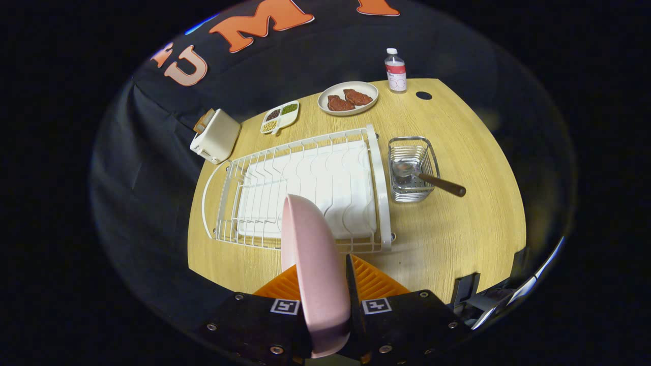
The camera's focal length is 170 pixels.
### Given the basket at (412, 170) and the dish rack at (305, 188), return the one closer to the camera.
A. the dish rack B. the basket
B. the basket

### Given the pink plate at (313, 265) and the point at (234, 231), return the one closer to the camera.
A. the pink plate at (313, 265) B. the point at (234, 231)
A. the pink plate at (313, 265)

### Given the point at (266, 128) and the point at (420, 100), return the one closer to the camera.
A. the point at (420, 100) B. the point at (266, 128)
A. the point at (420, 100)

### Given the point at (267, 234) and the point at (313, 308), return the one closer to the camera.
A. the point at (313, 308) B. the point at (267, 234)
A. the point at (313, 308)

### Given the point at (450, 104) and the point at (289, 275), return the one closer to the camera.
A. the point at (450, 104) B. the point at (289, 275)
B. the point at (289, 275)

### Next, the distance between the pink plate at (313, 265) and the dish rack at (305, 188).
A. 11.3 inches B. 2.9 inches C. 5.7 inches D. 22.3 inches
A. 11.3 inches

